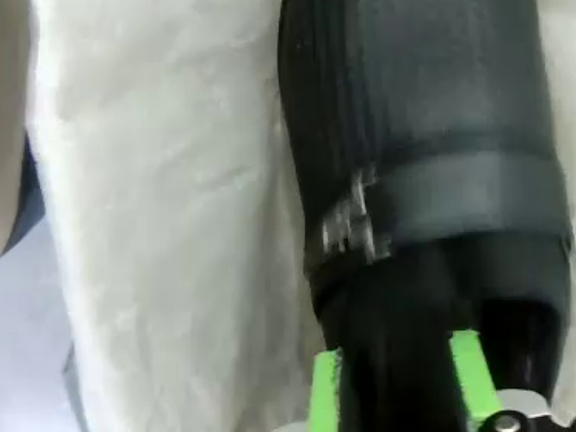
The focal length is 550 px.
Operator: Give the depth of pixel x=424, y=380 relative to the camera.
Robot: 13.0 cm
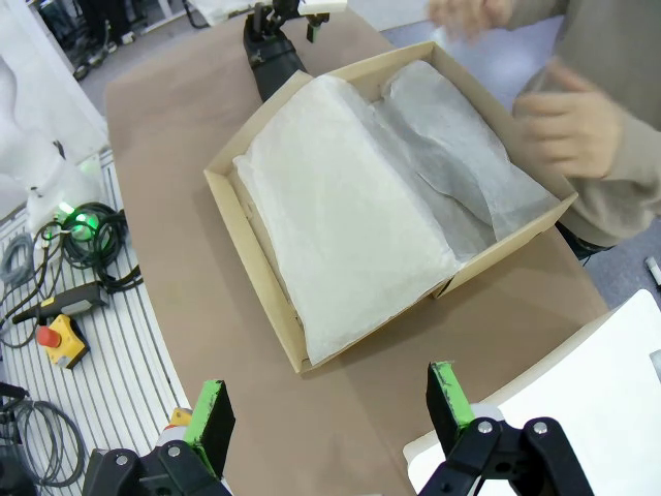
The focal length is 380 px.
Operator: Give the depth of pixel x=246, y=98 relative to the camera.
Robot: 66.4 cm
